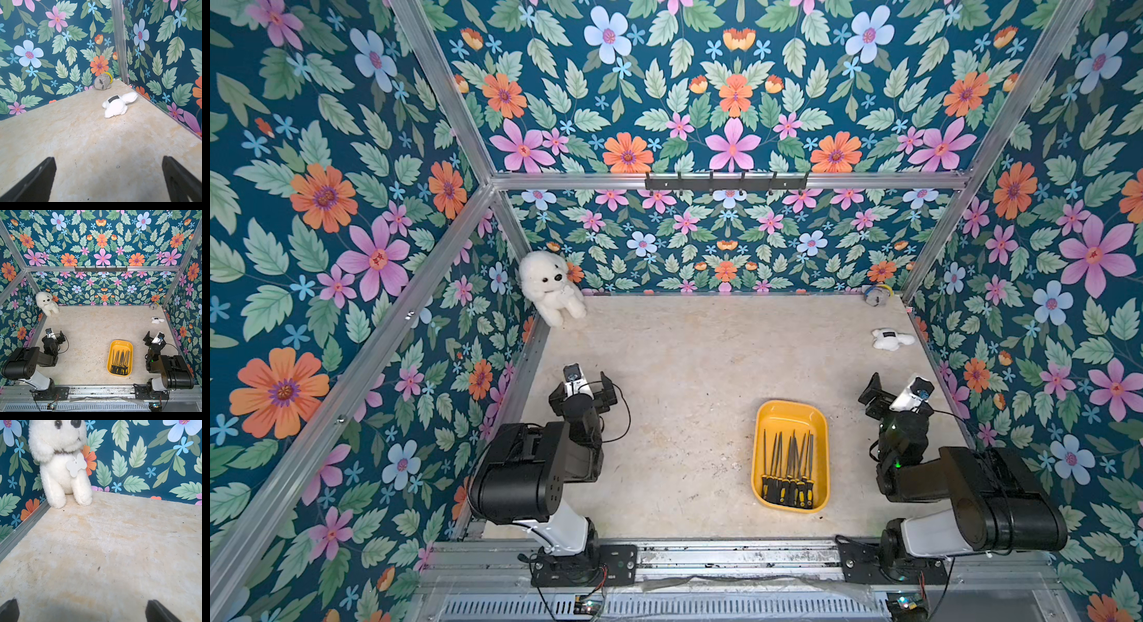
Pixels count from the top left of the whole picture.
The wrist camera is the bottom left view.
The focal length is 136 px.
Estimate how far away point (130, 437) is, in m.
0.374
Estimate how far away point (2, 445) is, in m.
0.300
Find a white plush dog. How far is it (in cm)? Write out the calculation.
Location: (62, 455)
Edges: (34, 458), (82, 454)
Span in the image = √((82 - 34)² + (458 - 454)²) = 48 px
Physical span ≈ 11.5 cm
Distance from the camera = focal length × physical span / span in the image = 136 × 11.5 / 48 = 32.6 cm
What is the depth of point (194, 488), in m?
0.385
